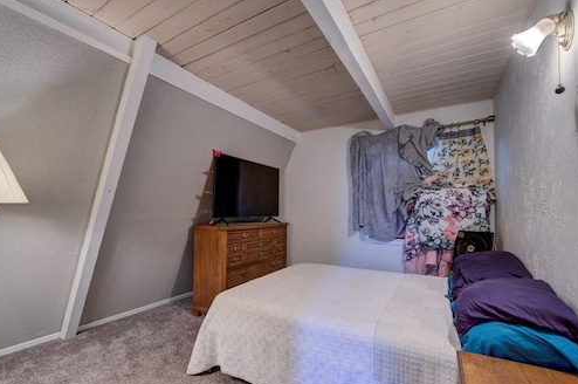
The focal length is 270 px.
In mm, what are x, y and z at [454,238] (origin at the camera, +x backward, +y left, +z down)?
(-2750, -1678, 485)

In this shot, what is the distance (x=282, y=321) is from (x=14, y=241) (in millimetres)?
1836

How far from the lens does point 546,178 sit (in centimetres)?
135

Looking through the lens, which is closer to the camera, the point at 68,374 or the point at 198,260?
the point at 68,374

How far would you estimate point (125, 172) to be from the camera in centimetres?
221

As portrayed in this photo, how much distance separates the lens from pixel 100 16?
164 cm

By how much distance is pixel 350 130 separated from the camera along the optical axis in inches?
143

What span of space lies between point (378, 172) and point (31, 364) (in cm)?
349

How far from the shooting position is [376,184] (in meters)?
3.26

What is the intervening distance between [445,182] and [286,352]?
249cm

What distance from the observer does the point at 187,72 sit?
89.3 inches

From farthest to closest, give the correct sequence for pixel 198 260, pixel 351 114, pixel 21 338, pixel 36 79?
pixel 351 114
pixel 198 260
pixel 21 338
pixel 36 79

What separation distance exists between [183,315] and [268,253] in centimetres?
113

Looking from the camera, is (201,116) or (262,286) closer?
(262,286)

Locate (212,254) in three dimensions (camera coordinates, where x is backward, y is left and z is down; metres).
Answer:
(-2.65, 0.77, 0.64)

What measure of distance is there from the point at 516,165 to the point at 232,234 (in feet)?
7.75

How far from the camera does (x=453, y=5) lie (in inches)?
61.9

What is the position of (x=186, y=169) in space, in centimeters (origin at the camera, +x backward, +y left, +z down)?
(-266, 100, -21)

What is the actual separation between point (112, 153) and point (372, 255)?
114 inches

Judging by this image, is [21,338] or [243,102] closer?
[21,338]

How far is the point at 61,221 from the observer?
192 centimetres

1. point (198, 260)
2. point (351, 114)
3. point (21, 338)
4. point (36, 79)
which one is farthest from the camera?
point (351, 114)

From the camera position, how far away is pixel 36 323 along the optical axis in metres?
1.97
